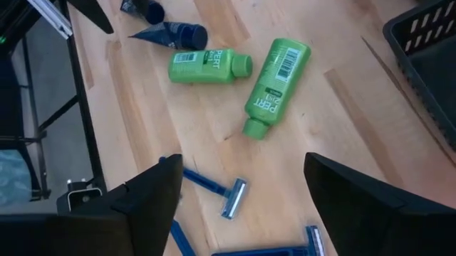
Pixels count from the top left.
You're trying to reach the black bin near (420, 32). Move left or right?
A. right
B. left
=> A. right
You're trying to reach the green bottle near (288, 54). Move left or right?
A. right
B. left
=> A. right
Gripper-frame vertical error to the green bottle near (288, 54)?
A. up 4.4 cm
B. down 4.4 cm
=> A. up 4.4 cm
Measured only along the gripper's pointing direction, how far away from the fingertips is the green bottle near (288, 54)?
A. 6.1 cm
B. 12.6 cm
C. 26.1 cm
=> B. 12.6 cm
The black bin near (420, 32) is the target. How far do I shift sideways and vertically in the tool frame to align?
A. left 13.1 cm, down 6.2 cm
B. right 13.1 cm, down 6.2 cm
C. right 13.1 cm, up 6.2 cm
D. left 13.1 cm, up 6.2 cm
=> C. right 13.1 cm, up 6.2 cm
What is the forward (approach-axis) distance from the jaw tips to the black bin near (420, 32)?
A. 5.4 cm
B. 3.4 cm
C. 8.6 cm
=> C. 8.6 cm
